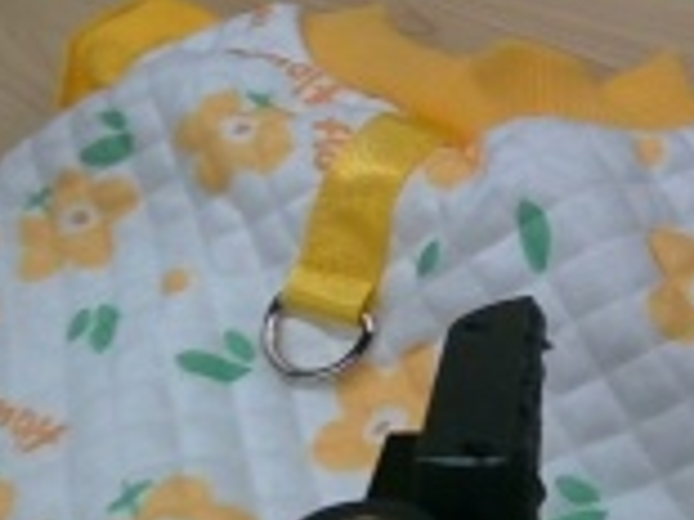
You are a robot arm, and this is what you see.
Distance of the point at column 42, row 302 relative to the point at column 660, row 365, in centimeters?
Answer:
13
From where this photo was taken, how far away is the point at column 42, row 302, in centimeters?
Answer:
23
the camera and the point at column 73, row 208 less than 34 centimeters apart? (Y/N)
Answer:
Y
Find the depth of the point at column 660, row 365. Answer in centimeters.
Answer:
16
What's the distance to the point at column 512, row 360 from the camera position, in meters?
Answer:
0.09
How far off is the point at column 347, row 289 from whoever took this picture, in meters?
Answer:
0.20
